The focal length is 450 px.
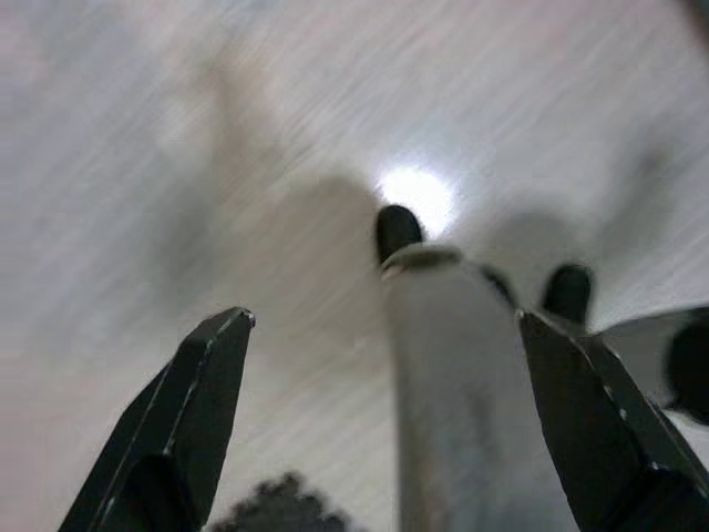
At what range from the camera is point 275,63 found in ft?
1.926

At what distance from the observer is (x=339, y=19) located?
0.580 metres

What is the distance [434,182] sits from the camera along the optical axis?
2.038 feet

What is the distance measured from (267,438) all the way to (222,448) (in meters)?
0.642

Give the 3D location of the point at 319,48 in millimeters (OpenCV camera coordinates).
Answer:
(-47, -278, 586)

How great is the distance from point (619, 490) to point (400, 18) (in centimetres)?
62.1

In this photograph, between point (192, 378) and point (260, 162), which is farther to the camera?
point (260, 162)

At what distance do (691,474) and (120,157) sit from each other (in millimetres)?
670

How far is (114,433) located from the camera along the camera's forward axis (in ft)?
0.230

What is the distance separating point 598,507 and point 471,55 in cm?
61.3

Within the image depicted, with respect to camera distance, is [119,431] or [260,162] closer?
[119,431]

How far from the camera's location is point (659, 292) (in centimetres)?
66.6

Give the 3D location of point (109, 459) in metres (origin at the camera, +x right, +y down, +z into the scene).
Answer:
(-0.037, 0.029, 0.066)

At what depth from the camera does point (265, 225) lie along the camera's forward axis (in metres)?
0.624

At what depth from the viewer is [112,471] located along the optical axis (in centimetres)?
6.4

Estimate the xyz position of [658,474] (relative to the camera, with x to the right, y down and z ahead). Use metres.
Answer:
(0.044, 0.031, 0.064)

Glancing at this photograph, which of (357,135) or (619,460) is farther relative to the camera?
(357,135)

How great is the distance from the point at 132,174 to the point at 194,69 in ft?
0.533

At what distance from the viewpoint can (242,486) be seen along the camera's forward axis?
2.272 ft

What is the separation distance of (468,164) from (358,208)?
6.37 inches

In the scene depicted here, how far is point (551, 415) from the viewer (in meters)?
0.094
